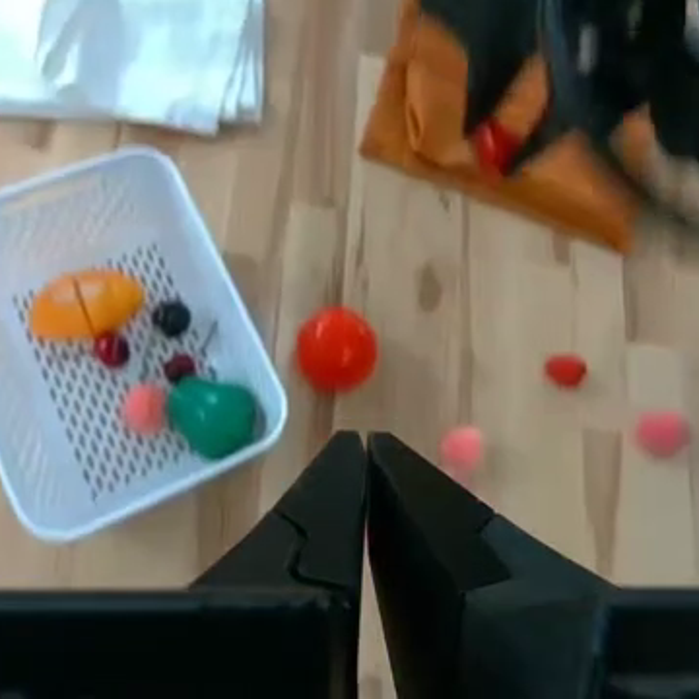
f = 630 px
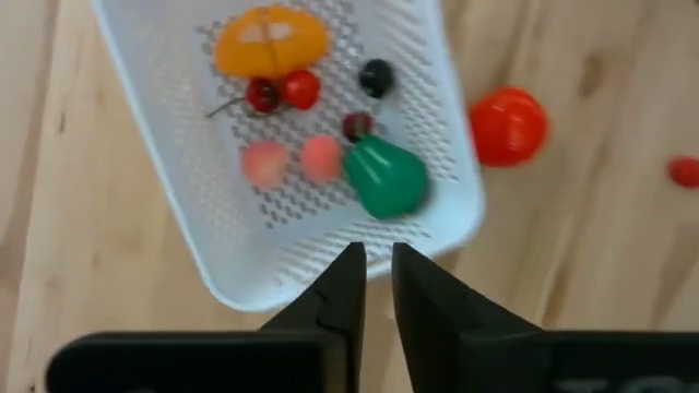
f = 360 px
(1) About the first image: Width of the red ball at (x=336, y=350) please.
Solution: 5.3cm.
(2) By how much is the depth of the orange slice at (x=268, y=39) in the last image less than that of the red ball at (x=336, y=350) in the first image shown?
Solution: 19.7cm.
